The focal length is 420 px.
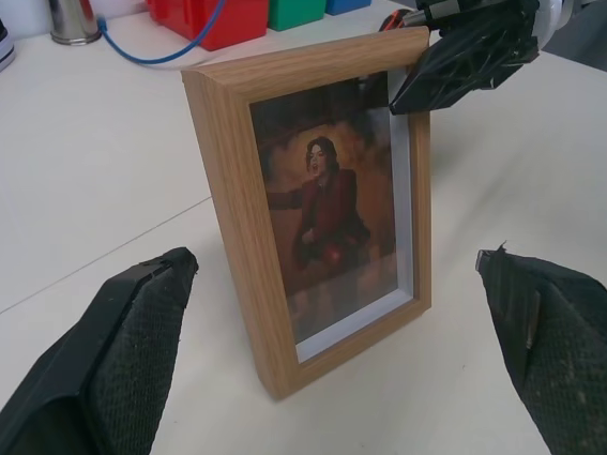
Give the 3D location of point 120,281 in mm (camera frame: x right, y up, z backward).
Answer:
(-34, -10, -78)

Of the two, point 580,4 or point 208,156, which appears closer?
point 208,156

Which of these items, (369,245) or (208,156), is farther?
(369,245)

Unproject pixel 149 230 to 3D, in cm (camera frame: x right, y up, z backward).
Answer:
(-12.0, -0.2, -33.1)

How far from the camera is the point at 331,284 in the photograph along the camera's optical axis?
232mm

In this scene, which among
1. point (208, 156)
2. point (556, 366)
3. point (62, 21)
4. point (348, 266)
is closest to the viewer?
point (556, 366)

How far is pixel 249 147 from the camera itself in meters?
0.162

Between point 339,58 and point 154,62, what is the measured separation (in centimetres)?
43.9

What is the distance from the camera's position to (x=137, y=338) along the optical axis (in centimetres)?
7.2

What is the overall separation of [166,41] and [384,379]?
55.2cm

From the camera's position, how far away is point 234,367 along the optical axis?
0.829 feet

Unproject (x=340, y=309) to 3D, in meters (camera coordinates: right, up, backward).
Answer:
(0.022, -0.047, -0.244)

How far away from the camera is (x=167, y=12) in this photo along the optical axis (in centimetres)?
59.8

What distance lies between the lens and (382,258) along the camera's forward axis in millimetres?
251

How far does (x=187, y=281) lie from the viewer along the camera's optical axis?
0.101 m

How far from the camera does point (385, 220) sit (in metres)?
0.241

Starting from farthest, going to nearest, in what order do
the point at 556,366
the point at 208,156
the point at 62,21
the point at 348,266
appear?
1. the point at 62,21
2. the point at 348,266
3. the point at 208,156
4. the point at 556,366

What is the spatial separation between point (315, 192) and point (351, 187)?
2.4 cm

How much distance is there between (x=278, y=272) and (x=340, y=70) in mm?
92

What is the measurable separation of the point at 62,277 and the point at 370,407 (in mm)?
224

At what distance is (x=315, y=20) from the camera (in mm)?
700

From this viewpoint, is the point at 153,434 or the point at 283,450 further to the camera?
the point at 283,450

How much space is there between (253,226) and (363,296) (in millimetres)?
103
